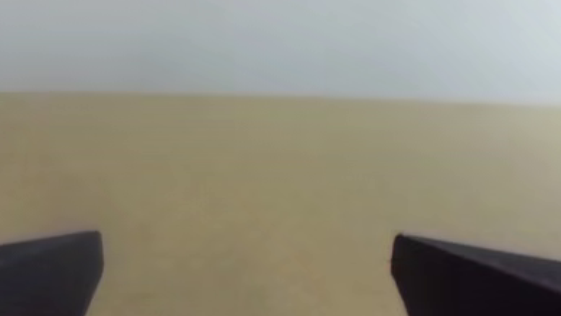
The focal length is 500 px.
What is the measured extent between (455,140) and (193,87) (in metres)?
0.367

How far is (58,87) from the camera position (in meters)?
0.640

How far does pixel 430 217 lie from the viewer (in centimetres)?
33.7

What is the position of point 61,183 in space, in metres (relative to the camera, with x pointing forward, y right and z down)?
(0.329, -0.155, 0.020)

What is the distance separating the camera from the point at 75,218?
0.298 m

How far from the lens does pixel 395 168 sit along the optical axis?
1.297 feet

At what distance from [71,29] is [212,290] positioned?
485 mm

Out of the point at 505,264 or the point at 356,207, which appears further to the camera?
the point at 356,207

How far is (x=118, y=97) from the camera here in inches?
18.75

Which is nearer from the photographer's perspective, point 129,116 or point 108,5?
point 129,116

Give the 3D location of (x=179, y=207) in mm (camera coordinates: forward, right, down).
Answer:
(323, -66, 33)

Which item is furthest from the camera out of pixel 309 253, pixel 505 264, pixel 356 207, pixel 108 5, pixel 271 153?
pixel 108 5

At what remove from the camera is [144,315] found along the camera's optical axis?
9.29 inches

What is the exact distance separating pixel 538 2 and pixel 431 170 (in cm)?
46.6

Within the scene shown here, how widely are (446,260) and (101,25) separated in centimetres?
61.6

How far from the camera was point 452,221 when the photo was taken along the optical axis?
334 millimetres

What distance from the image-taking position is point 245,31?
2.105 feet

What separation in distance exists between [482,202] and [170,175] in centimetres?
23.5

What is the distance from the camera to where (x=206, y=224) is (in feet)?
1.018

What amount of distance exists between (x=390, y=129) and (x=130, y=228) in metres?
0.265

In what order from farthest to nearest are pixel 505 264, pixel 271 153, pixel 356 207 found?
pixel 271 153 → pixel 356 207 → pixel 505 264

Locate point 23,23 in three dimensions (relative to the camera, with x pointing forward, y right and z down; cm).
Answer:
(59.0, -34.5, -17.8)

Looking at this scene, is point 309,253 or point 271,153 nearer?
point 309,253
